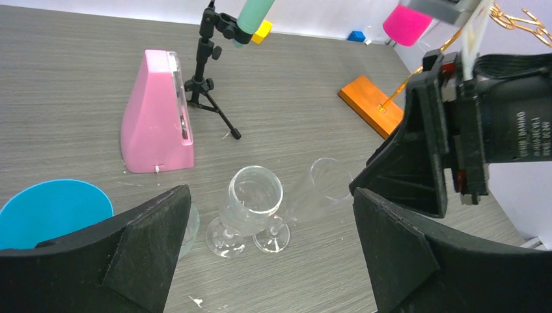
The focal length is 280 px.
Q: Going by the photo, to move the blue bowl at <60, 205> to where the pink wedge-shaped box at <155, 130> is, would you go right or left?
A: right
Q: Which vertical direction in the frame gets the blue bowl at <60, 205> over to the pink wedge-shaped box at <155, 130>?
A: up
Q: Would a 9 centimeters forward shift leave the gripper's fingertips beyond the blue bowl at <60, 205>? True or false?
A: true
